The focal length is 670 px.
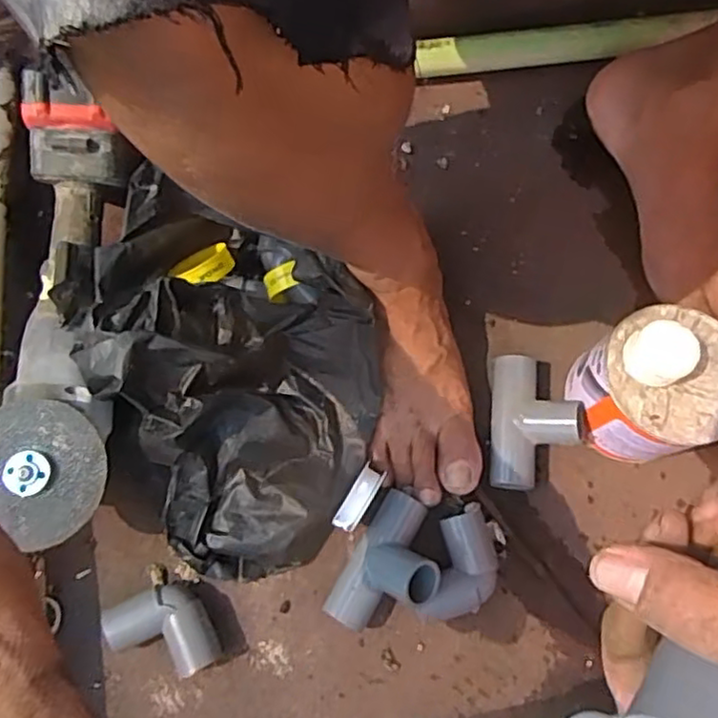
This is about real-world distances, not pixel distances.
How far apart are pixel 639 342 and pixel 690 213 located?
142 millimetres

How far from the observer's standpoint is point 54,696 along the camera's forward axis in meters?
0.175

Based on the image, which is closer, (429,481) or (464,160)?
(429,481)

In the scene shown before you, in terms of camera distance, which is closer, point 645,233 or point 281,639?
point 281,639

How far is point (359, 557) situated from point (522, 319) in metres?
0.241

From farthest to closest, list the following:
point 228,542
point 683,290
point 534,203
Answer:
1. point 534,203
2. point 683,290
3. point 228,542

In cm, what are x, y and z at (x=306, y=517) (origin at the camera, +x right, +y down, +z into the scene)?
(-3.9, 11.6, 49.3)

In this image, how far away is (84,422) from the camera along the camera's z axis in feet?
1.486

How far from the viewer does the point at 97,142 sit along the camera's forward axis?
507mm

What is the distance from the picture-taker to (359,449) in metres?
0.513

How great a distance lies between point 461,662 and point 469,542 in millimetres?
87

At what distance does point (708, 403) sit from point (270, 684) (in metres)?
0.370

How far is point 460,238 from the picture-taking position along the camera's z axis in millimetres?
599

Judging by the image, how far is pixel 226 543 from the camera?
1.608ft

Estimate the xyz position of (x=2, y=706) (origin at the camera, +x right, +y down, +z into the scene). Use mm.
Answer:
(-90, 88, 167)

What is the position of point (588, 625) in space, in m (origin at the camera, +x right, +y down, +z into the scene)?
(0.170, 0.197, 0.507)

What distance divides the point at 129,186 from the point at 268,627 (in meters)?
0.359

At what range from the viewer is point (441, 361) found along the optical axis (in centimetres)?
50.6

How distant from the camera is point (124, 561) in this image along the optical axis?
1.683 ft

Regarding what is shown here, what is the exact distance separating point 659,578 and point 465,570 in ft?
0.964

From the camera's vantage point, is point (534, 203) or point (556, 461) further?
point (534, 203)

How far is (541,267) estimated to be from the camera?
0.592m

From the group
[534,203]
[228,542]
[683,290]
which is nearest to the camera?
[228,542]
